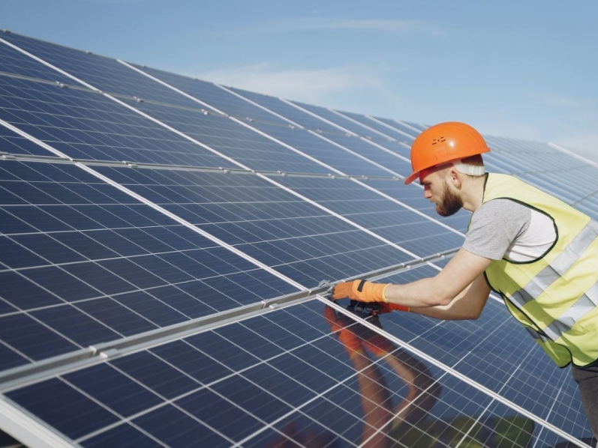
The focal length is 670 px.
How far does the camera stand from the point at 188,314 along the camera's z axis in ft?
15.8

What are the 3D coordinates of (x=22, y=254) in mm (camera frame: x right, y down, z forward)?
(-1884, 207, 4619)

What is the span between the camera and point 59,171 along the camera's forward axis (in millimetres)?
6445

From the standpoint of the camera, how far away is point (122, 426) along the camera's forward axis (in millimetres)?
3366

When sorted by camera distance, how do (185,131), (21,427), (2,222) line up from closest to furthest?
1. (21,427)
2. (2,222)
3. (185,131)

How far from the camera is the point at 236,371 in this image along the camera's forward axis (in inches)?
171

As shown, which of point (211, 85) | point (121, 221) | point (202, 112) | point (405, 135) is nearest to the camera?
point (121, 221)

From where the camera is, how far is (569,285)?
4.85 metres

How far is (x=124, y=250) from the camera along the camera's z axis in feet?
17.6

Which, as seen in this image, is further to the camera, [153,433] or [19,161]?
[19,161]

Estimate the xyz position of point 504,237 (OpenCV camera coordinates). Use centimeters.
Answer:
(144, 10, 472)

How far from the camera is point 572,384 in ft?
22.2

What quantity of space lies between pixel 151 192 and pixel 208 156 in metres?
2.50

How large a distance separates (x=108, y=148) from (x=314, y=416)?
189 inches

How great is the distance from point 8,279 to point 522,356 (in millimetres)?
5004

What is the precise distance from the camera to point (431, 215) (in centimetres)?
1187

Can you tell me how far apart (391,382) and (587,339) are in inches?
57.5

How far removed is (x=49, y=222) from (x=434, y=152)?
9.89 feet

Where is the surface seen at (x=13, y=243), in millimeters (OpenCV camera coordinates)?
(-1988, 133, 4734)

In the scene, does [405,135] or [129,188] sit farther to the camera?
[405,135]

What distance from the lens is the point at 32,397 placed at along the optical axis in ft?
10.8

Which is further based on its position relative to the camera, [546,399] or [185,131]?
[185,131]

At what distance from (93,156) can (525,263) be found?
4722 mm
